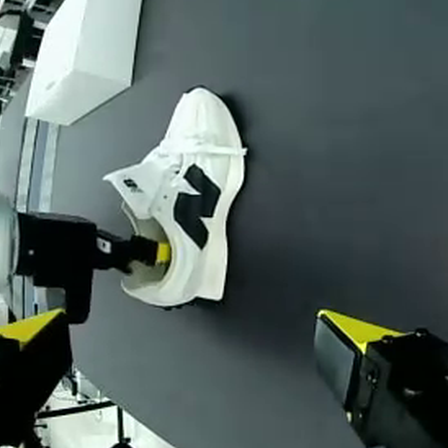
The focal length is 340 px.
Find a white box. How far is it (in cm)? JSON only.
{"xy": [84, 66], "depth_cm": 62.2}
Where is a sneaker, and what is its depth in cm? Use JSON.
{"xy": [179, 193], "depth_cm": 40.3}
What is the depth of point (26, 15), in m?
3.122
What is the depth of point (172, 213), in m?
0.395
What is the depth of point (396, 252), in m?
0.277
